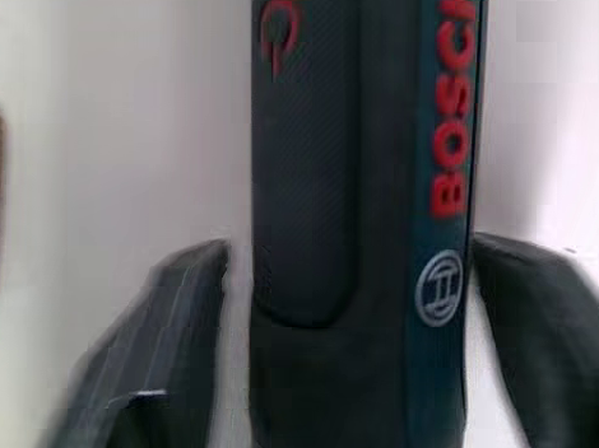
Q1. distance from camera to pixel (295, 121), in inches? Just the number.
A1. 2.9

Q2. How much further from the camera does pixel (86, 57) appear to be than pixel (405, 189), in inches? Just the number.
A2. 1.4

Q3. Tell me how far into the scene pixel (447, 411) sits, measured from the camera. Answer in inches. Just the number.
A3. 3.1

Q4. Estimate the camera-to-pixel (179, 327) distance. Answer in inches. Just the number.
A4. 2.8

